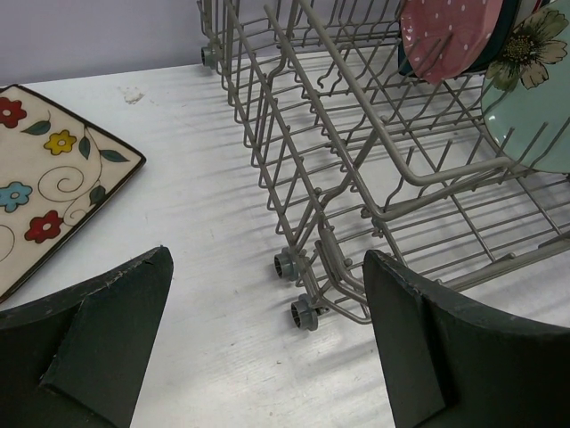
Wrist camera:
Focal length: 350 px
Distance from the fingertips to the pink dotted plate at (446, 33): 44.2 cm.
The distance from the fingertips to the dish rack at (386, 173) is 35.4 cm.
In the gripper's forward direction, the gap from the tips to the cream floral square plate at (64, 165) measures 21.3 cm.
